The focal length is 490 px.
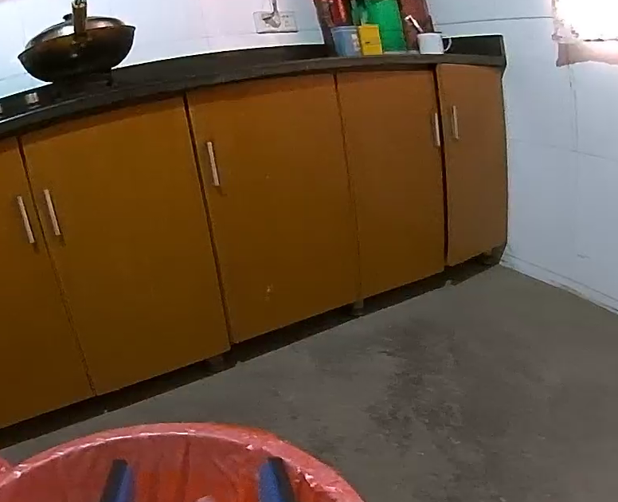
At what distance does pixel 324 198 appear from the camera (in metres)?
1.316

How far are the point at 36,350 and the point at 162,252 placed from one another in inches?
14.81

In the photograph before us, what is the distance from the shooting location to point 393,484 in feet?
2.821

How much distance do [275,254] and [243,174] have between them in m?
0.231

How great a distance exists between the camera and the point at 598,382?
1104 millimetres

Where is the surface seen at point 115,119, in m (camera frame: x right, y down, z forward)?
(-0.402, -0.301, 0.986)

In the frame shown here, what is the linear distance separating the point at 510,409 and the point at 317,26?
1.515m

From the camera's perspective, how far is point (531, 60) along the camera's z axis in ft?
4.870

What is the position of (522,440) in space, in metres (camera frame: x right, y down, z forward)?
(0.482, 0.373, 0.940)

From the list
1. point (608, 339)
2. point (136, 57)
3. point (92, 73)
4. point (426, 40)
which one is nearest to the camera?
point (92, 73)

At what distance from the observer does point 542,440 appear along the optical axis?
93.3 centimetres

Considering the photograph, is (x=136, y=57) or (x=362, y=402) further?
(x=136, y=57)

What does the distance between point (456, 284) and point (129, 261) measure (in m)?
1.118

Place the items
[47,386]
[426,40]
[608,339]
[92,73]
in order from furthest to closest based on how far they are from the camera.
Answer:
[426,40]
[608,339]
[92,73]
[47,386]

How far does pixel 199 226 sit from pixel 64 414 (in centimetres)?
60.8

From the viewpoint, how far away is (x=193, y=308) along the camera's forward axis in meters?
1.181

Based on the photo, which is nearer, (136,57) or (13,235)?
(13,235)

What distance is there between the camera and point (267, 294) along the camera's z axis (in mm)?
1290

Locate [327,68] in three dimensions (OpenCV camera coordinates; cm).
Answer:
(6.8, -48.3, 124.1)

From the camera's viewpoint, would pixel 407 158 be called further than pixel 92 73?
Yes

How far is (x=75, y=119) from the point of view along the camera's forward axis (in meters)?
0.937

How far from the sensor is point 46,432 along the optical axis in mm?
1042

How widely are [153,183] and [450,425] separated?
2.796ft
